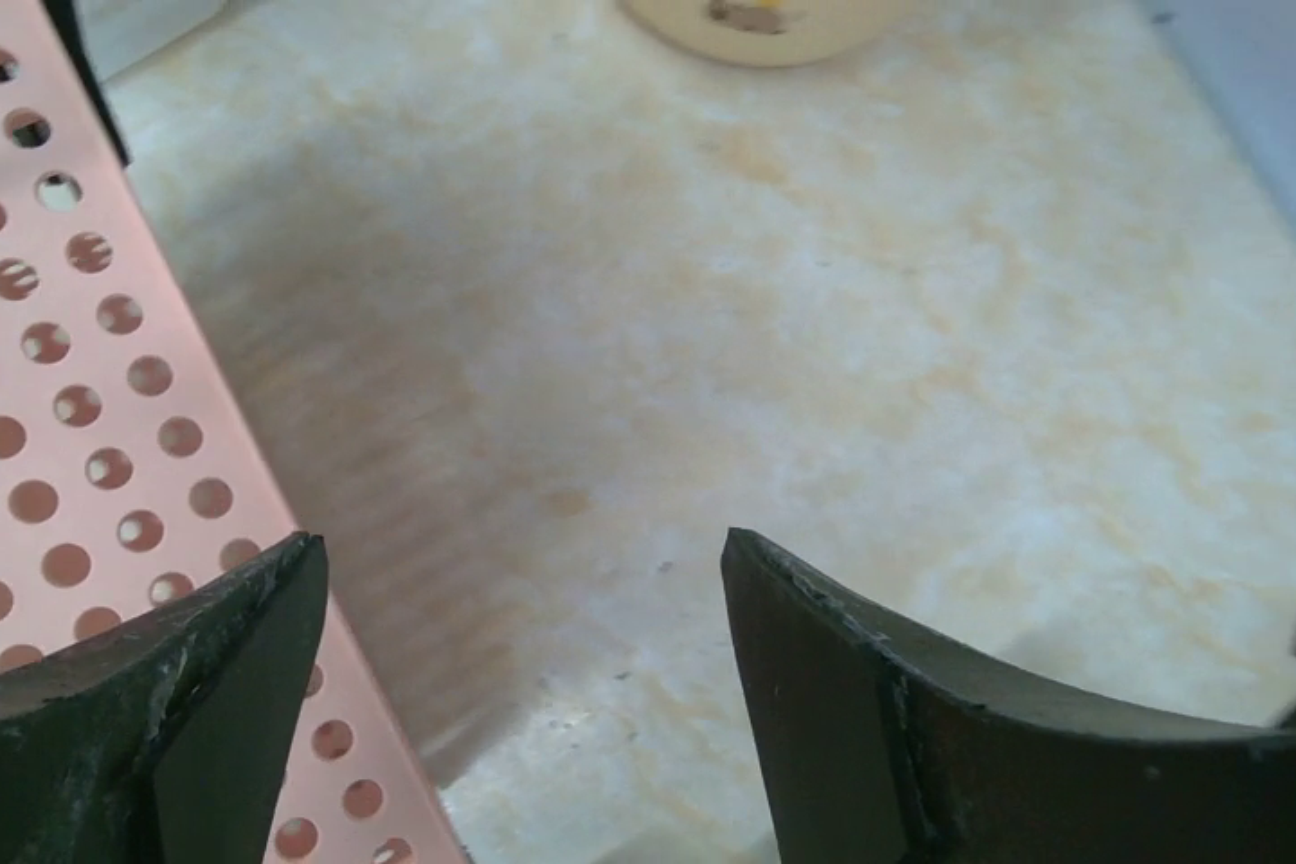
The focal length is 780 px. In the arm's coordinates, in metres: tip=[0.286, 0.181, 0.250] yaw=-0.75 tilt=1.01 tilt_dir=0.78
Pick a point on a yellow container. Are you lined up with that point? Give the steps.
Yellow container: pixel (771, 36)
Where the gripper would land if lowered straight down: (497, 548)
Error right in the image: about 0.130 m
Error up in the image: about 0.249 m
Image right, in the arm's axes = (cos(yaw), sin(yaw)) = (cos(-0.75), sin(-0.75)) = (0.732, -0.682)
Image up, in the arm's axes = (-sin(yaw), cos(yaw)) = (0.682, 0.732)
Move = error right * image right + error up * image up = 0.130 * (0.732, -0.682) + 0.249 * (0.682, 0.732) = (0.265, 0.094) m
Goal = tip + move = (0.286, 0.181) + (0.265, 0.094) = (0.551, 0.275) m
Length of the move = sqrt(0.265^2 + 0.094^2) = 0.281 m
Lined up (within 0.02 m)? 0.281 >= 0.02, so no
